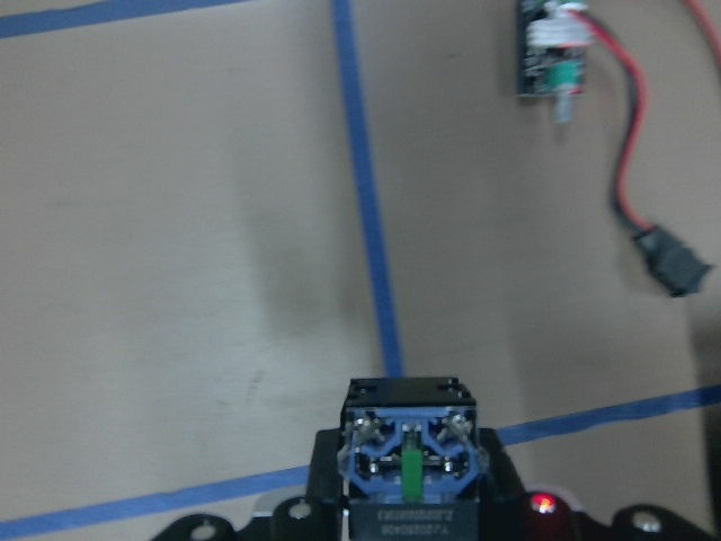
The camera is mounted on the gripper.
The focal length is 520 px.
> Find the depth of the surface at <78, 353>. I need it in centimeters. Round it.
About 25 centimeters
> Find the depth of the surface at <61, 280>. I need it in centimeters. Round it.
About 25 centimeters
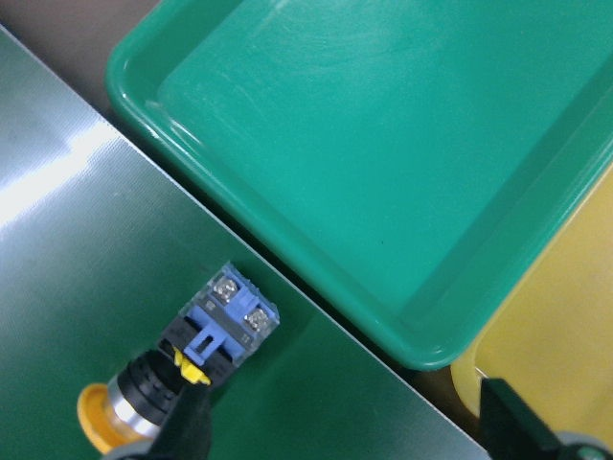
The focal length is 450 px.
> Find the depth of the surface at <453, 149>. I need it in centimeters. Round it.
About 28 centimeters
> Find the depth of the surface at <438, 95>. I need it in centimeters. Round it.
About 28 centimeters
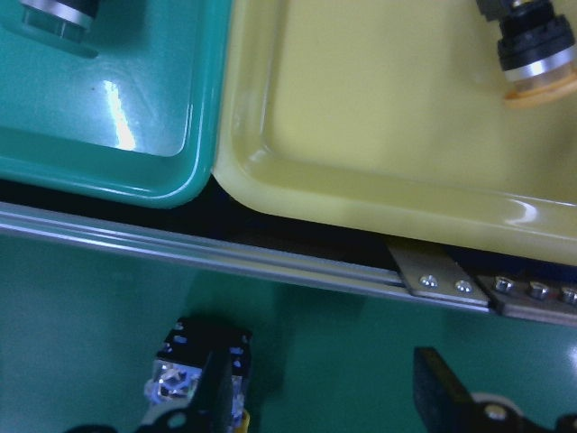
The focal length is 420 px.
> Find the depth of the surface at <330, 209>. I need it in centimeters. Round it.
About 20 centimeters
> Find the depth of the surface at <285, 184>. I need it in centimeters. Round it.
About 20 centimeters
